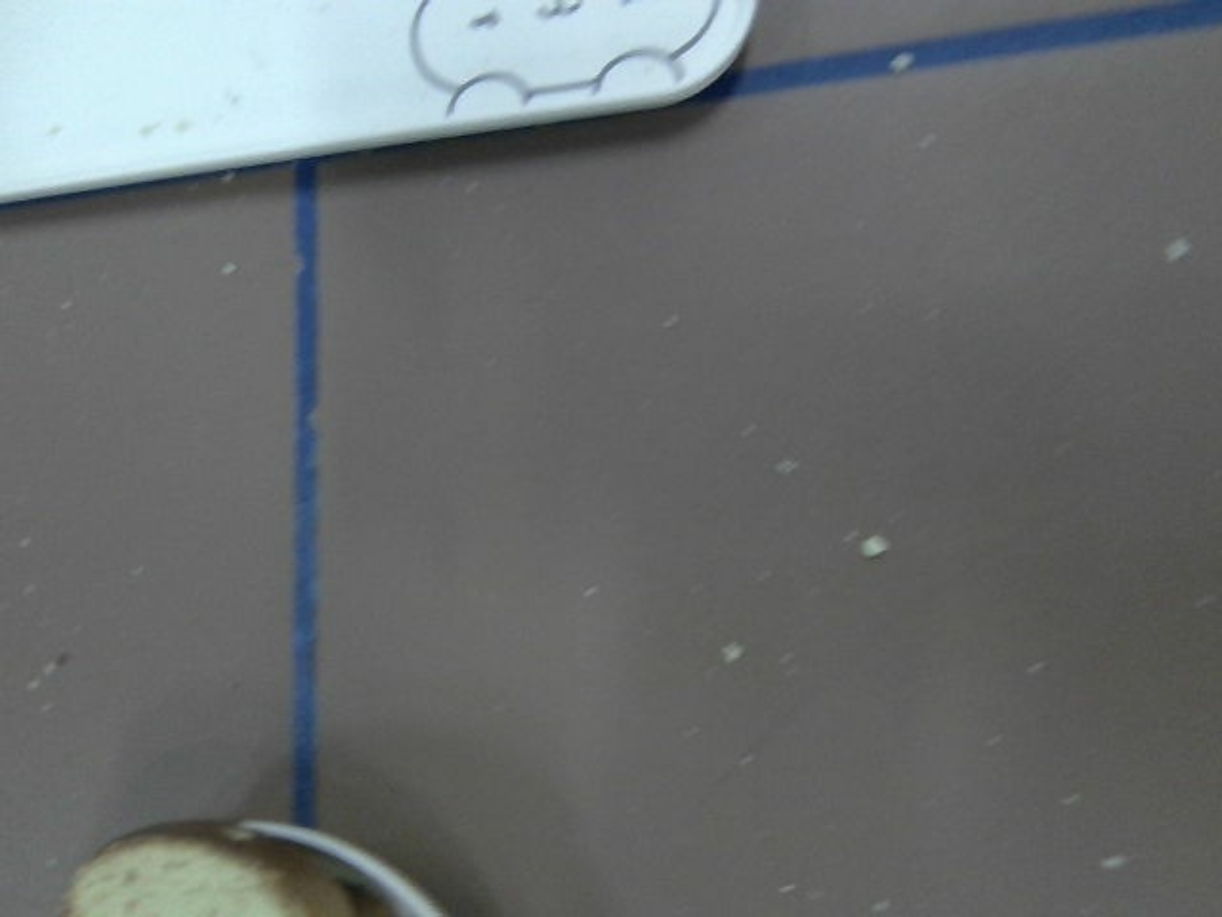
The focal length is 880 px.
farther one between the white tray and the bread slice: The white tray.
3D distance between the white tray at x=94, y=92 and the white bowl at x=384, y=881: 33.6 centimetres.
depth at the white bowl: 29.5 centimetres.
